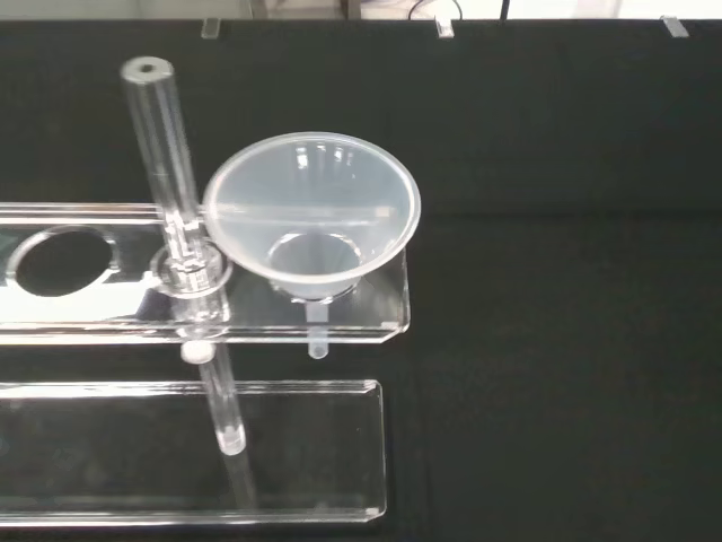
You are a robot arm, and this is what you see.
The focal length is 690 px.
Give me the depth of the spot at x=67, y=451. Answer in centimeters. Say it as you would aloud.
Forty-five centimetres

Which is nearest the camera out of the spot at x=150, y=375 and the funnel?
The funnel

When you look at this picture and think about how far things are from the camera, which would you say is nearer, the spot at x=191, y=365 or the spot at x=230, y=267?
The spot at x=230, y=267

